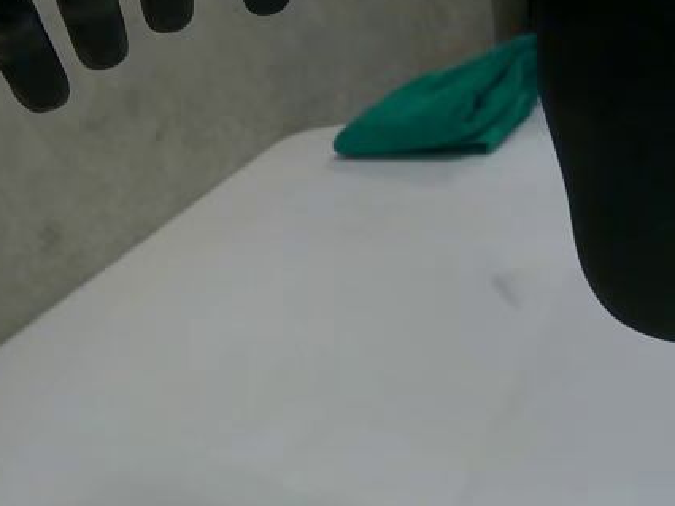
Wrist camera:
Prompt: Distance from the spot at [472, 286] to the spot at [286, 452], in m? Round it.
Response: 0.18 metres

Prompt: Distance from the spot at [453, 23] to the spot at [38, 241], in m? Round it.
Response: 1.12 metres

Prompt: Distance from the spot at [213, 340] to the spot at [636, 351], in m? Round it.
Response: 0.30 metres

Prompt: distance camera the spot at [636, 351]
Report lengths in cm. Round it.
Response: 34 centimetres

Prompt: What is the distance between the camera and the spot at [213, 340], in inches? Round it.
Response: 19 inches

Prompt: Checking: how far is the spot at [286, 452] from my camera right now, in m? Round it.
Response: 0.35 metres

